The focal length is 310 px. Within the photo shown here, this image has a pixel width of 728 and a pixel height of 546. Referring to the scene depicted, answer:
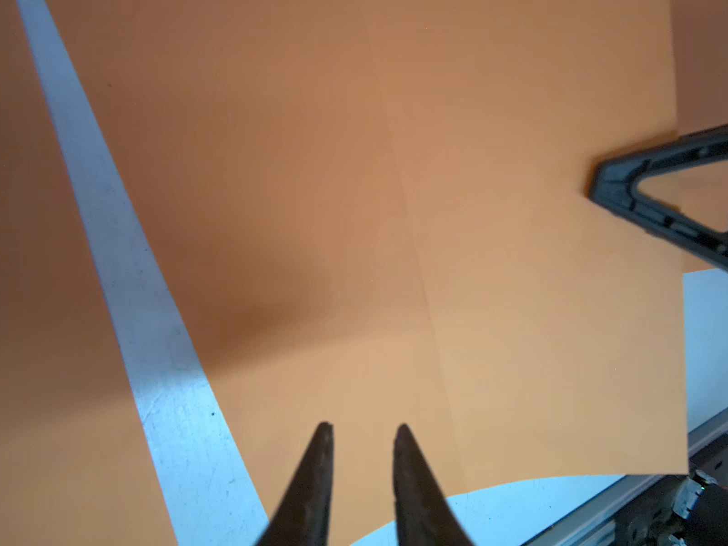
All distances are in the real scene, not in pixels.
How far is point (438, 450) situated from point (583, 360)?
0.107m

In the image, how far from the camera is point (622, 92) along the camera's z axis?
0.502 ft

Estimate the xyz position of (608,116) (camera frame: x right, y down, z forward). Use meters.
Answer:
(0.122, -0.074, 0.153)

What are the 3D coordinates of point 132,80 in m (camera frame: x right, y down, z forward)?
(-0.077, -0.060, 0.100)

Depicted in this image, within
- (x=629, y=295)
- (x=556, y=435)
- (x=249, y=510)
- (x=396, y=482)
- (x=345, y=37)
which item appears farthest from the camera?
(x=556, y=435)

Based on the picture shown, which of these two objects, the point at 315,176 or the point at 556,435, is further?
the point at 556,435

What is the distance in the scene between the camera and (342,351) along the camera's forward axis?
0.144 m

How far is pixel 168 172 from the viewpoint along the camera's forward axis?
0.108 m

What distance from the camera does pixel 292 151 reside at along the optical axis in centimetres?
12.0

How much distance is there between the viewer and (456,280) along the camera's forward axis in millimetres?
150

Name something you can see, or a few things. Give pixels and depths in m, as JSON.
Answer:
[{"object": "sheet", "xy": [393, 235], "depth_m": 0.138}]

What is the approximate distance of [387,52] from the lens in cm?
12.4

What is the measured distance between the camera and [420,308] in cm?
14.9

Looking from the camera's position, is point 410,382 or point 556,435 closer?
point 410,382

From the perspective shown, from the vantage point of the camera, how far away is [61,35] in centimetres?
9.2

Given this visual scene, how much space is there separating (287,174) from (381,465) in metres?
0.145

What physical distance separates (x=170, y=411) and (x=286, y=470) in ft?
0.194

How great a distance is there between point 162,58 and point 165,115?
1.7 centimetres
